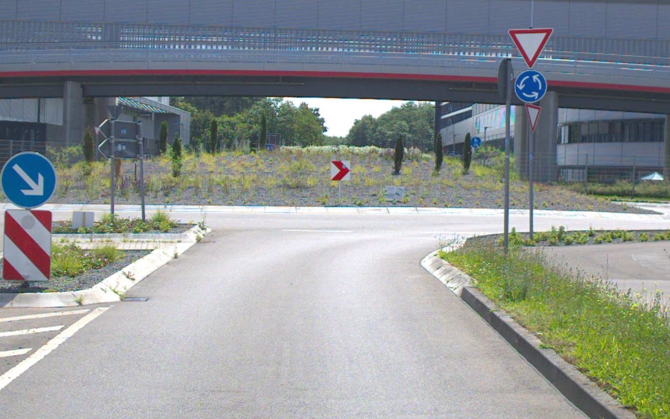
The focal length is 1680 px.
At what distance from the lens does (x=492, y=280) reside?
1855 centimetres

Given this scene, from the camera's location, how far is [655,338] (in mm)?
12628

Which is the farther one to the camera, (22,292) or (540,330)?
(22,292)

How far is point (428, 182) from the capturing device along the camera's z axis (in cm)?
4920

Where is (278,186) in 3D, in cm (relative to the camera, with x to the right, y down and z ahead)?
(-156, -65, 4691)

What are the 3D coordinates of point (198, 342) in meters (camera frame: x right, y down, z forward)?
(-1.14, 1.10, 14.01)

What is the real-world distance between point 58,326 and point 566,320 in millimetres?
4481

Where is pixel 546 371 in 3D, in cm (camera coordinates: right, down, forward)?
(156, 118, 1240)

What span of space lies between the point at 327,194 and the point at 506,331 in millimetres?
30092

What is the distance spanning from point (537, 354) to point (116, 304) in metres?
5.74

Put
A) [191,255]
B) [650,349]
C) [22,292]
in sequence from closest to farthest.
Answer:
[650,349], [22,292], [191,255]

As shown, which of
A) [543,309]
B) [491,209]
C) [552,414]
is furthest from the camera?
[491,209]

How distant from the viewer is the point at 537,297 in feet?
54.2

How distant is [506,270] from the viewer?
1995cm

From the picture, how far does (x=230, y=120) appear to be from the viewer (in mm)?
61755

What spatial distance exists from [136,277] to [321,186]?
27032 millimetres

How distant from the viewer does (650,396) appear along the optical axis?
31.9 feet

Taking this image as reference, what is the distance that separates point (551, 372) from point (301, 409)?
8.36 ft

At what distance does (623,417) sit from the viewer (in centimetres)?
953

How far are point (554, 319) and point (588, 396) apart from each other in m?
3.66

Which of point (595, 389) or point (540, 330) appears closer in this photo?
point (595, 389)

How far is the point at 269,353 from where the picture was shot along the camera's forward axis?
13.3 meters

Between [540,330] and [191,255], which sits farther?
[191,255]
